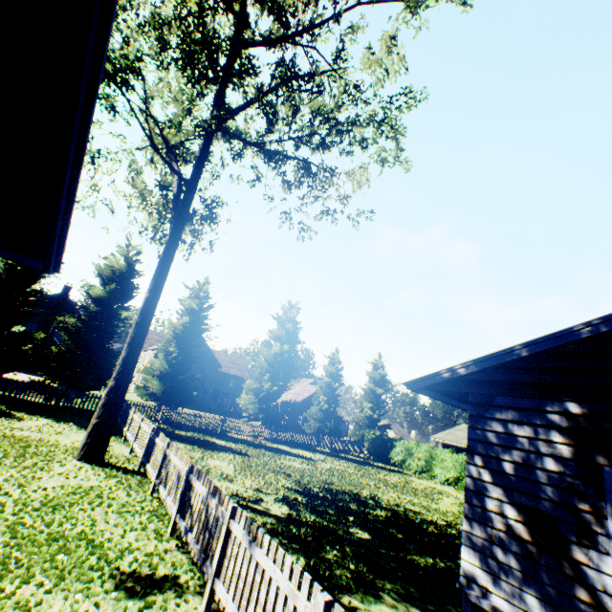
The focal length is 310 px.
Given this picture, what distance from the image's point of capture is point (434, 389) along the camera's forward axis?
7289mm

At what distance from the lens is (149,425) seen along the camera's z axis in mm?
11875

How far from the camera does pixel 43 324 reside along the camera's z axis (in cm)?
4138

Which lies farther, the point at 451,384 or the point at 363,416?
the point at 363,416

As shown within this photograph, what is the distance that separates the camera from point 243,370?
6556cm

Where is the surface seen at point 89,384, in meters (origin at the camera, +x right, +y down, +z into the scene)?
(-14.86, 5.41, 21.00)

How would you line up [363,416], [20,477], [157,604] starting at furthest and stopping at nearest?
[363,416] > [20,477] > [157,604]

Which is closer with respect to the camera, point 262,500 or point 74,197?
point 74,197

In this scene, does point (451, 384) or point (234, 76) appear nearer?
point (451, 384)

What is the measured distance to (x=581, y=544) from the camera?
15.0 feet

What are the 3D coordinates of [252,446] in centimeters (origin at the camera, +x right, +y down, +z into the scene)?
(-379, 1001, 2188)

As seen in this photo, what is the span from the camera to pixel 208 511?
19.1ft

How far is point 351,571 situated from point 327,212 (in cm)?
1446

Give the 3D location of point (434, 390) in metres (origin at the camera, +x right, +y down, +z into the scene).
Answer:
(3.11, 2.05, 7.39)

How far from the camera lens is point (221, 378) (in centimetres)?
6109

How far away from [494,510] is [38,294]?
26434mm

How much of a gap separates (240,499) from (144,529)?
3959mm

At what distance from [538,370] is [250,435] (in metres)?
24.2

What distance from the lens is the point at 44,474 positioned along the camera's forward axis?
8289 mm

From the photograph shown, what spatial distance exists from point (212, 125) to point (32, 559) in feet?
42.9

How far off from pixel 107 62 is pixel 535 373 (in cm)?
1871

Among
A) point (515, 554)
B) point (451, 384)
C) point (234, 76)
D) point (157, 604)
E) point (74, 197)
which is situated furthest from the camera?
point (234, 76)

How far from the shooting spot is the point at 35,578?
4469 millimetres
